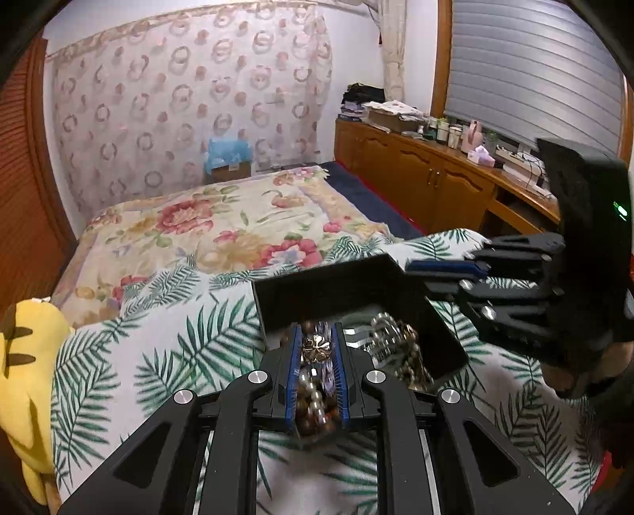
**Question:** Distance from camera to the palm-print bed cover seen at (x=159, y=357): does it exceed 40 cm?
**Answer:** nope

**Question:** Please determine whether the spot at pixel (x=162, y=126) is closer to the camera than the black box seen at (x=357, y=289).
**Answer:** nope

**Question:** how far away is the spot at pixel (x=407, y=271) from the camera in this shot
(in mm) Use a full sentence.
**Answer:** The spot at pixel (x=407, y=271) appears at a camera distance of 163 mm.

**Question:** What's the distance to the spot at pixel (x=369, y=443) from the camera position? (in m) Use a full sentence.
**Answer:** In this image, the depth of the spot at pixel (x=369, y=443) is roughly 0.146 m.

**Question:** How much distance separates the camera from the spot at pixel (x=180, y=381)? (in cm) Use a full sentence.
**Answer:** Looking through the camera, the spot at pixel (x=180, y=381) is about 17.0 cm away.

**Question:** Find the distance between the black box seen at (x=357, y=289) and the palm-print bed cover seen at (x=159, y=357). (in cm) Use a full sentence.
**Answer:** Measured in 3D, the distance from the black box seen at (x=357, y=289) to the palm-print bed cover seen at (x=159, y=357) is 20.1 cm.

